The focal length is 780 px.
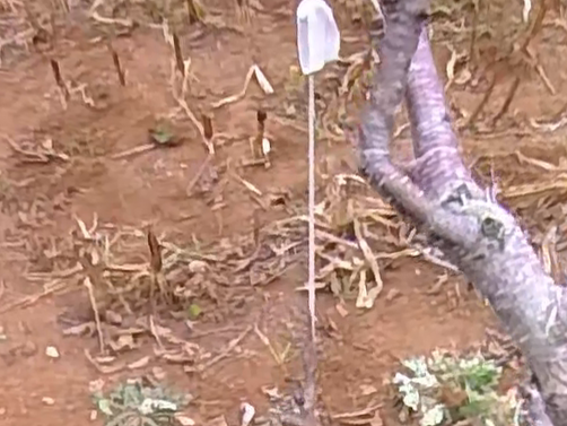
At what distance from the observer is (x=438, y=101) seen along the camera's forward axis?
1.754ft

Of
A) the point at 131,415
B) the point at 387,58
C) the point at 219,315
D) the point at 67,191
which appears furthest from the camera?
the point at 67,191

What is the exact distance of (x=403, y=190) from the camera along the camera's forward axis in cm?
41.2

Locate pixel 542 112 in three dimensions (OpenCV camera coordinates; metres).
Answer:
(0.892, -0.345, 2.682)

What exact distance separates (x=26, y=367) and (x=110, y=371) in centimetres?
19.9

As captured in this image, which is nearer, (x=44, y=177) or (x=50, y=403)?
(x=50, y=403)

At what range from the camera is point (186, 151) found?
2.522m

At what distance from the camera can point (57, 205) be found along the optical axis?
2.343 m

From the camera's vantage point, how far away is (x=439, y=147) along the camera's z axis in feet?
1.644

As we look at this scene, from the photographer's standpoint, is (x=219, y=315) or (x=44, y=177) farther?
(x=44, y=177)

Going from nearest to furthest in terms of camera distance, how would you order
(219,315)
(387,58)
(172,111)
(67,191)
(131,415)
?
(387,58), (131,415), (219,315), (67,191), (172,111)

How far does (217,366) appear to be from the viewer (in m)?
1.885

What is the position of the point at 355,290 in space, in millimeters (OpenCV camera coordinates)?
(192, 209, 2073)

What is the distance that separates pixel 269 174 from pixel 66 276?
2.334ft

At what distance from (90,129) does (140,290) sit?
81.2 centimetres

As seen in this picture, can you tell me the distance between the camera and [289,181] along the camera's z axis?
8.156 feet

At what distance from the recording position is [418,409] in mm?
1718

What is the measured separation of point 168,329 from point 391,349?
566mm

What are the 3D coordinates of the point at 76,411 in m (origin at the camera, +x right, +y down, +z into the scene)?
(-0.481, 0.462, 1.807)

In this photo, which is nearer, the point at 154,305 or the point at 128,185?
the point at 154,305

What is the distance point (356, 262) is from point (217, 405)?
21.71 inches

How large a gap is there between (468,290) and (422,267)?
0.140 meters

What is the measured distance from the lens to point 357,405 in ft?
5.699
